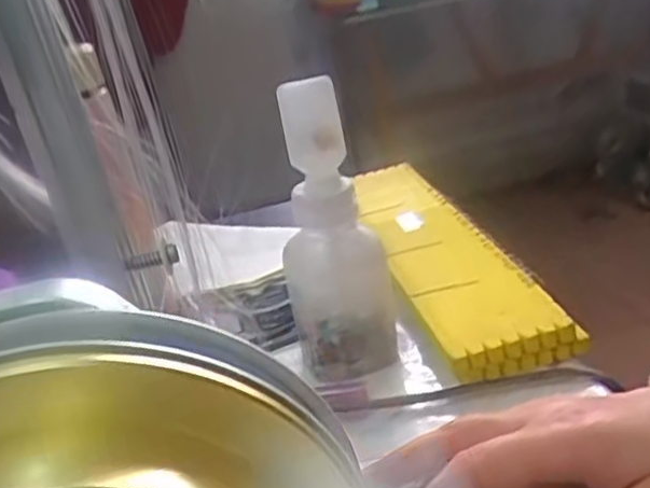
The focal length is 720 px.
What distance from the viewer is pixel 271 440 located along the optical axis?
149 mm

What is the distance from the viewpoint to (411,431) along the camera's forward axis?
0.413 m

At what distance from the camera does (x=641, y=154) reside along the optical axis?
2.137m

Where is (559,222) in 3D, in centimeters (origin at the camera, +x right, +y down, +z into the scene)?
(69.5, -6.4, 213.0)

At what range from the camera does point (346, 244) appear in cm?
44.0

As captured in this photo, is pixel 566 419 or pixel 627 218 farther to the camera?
pixel 627 218

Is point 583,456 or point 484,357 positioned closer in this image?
point 583,456

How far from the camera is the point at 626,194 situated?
217.2 cm

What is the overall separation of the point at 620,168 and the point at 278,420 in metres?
2.283

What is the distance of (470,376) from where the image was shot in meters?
0.432

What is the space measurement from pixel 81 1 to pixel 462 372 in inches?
11.78

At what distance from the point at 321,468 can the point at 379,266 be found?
0.986 ft

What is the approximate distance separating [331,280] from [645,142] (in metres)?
1.957

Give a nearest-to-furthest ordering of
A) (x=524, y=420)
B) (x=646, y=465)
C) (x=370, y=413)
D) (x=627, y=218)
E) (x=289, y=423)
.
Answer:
(x=289, y=423) < (x=646, y=465) < (x=524, y=420) < (x=370, y=413) < (x=627, y=218)

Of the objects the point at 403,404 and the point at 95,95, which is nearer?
the point at 403,404

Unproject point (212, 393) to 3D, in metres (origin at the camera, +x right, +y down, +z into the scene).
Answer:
(-0.022, 0.030, 0.144)

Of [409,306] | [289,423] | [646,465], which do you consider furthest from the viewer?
[409,306]

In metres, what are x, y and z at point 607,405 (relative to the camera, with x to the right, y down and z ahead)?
(0.124, 0.071, 0.317)

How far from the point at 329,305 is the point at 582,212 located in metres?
1.883

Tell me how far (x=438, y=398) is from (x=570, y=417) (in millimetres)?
125

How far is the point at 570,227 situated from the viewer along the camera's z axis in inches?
82.43

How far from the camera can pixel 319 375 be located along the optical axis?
46.2cm

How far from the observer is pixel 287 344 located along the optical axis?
51.3 cm
